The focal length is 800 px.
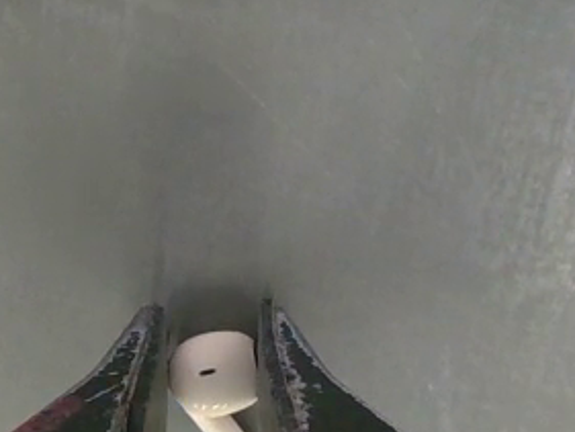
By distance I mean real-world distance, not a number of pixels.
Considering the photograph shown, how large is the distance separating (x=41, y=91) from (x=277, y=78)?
0.04m

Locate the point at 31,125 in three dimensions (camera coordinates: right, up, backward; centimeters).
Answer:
(-4.7, 1.6, -14.4)

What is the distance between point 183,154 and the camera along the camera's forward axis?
144 millimetres

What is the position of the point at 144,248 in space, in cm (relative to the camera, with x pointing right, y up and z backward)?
(-2.7, -0.6, -14.9)

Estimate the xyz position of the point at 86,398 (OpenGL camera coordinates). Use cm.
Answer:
(-2.5, -2.2, -9.7)

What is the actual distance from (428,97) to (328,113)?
17 mm

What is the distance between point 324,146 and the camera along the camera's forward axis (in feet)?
0.47

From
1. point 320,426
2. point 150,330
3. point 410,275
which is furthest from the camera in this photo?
point 410,275

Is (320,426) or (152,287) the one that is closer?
(320,426)

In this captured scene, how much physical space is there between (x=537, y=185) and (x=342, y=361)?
0.157ft

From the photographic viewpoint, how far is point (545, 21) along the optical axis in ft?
0.44

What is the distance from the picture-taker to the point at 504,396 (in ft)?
0.50

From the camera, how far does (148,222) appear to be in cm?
14.8

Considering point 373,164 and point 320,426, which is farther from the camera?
point 373,164

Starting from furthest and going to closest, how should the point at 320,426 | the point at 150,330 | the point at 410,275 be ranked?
the point at 410,275 > the point at 150,330 > the point at 320,426

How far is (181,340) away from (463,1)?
3.15 inches

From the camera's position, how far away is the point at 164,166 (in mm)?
145

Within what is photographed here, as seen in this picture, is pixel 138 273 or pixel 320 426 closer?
pixel 320 426

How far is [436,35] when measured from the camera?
13.6 cm

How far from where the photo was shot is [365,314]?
15.1 cm

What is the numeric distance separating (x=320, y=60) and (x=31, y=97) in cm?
5.2

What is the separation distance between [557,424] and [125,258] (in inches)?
3.44

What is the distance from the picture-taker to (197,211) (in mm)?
147
